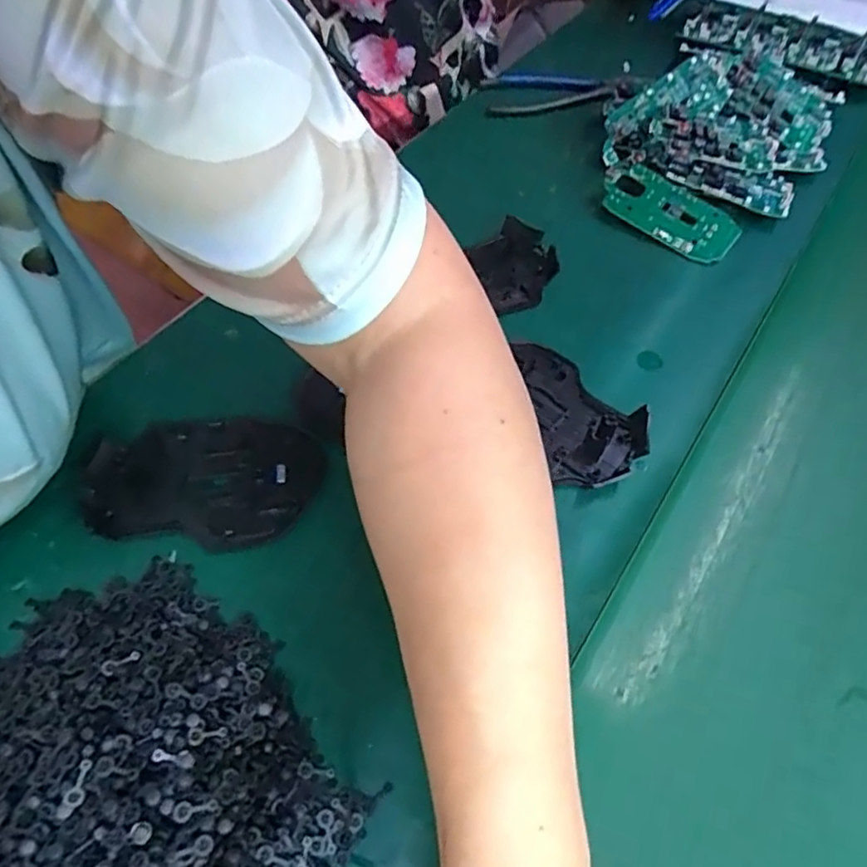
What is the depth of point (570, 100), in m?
0.504
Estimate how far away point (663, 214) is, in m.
0.422
